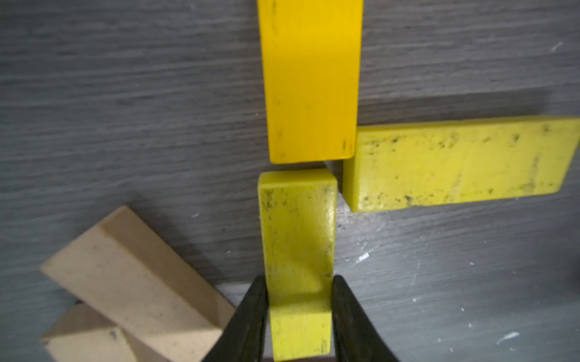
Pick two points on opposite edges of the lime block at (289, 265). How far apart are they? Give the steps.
Real size ≈ 2.6 cm
Edges: (264, 267), (333, 262)
Size in the image = √((333 − 264)² + (267 − 262)²) = 69 px
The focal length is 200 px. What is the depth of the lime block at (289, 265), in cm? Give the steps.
Distance = focal length × real size / size in the image = 200 × 2.6 / 69 = 7.5 cm
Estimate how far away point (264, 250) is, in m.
0.073
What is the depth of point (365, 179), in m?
0.071
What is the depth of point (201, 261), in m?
0.093
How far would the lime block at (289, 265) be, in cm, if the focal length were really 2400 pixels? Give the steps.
Distance = focal length × real size / size in the image = 2400 × 2.6 / 69 = 90.4 cm
